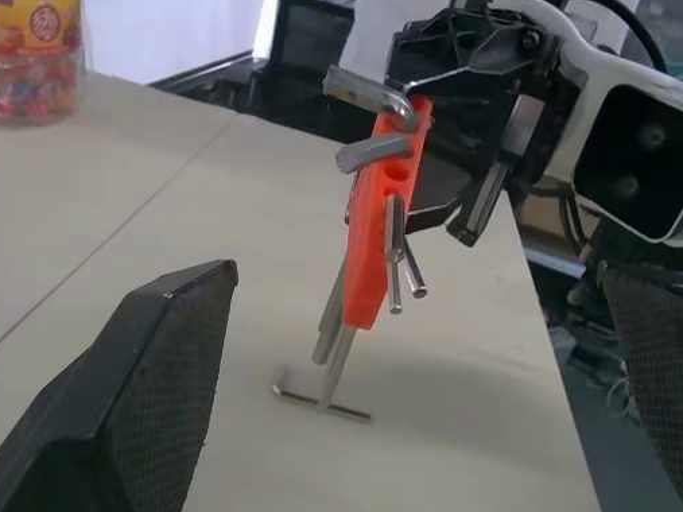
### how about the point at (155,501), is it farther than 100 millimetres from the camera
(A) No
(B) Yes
A

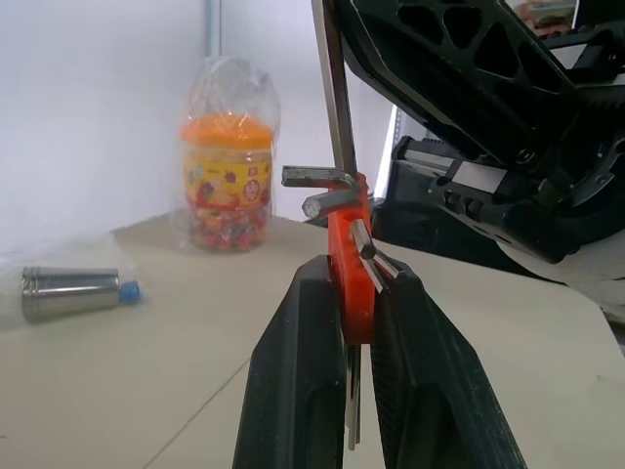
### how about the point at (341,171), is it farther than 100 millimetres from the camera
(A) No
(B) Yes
A

